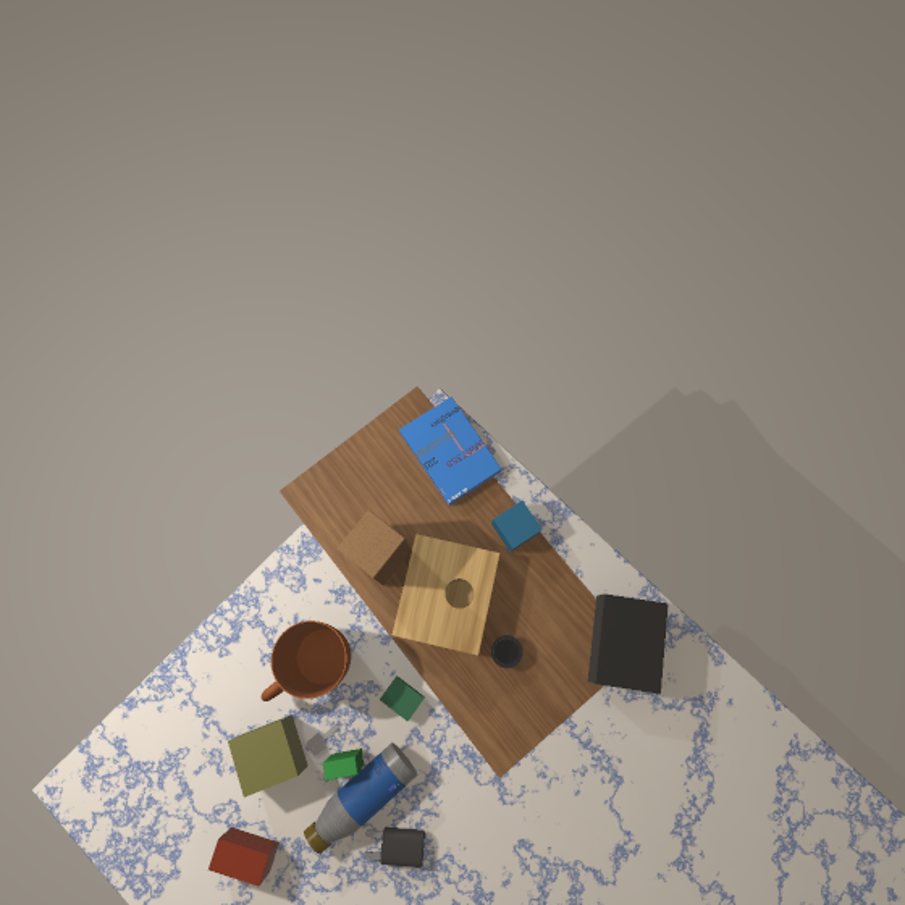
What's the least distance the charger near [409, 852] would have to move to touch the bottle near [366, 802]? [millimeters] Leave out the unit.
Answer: 10
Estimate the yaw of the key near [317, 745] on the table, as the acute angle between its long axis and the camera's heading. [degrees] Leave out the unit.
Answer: 48
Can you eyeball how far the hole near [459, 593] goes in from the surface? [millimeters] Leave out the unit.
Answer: 30
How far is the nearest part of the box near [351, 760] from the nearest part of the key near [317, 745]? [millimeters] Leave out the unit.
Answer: 10
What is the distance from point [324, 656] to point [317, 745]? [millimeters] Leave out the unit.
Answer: 97
